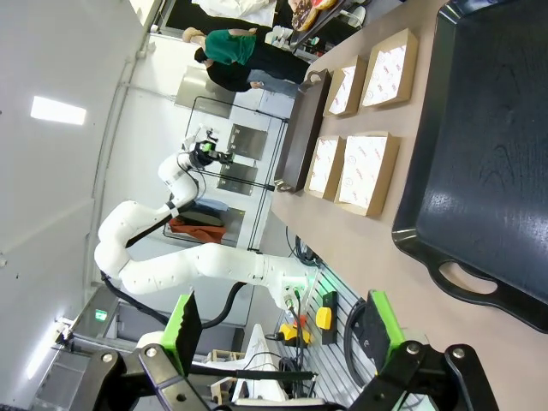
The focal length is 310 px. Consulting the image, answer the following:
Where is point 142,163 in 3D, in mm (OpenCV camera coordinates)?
(-1899, -682, 4041)

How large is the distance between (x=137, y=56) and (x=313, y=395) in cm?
456.9

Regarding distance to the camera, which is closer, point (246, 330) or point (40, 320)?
point (40, 320)

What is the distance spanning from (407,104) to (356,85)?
205mm

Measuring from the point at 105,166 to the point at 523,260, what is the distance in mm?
4478

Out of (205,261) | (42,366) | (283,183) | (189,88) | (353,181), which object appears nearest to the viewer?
(353,181)

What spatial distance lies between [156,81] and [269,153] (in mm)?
1950

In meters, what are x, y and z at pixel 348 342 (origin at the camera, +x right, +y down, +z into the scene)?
(0.174, 0.322, 0.716)

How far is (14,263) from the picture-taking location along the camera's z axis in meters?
1.950

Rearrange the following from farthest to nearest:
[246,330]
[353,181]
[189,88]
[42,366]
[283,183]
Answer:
[246,330] → [189,88] → [42,366] → [283,183] → [353,181]

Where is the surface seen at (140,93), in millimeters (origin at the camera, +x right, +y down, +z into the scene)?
(-1932, -1674, 3868)

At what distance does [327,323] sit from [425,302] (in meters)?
0.505

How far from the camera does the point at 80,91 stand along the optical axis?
8.250 feet

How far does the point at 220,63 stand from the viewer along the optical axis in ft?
9.050

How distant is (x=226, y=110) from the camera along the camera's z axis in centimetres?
417.5

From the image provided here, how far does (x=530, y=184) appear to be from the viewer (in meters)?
0.231

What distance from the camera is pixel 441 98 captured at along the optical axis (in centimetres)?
37.5

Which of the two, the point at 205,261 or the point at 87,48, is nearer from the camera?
the point at 205,261

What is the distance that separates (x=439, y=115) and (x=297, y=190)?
546 mm

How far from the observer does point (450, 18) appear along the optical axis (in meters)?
0.353

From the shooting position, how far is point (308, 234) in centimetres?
76.3

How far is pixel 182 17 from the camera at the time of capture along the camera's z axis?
375.2 centimetres

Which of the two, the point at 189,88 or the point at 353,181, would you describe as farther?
the point at 189,88
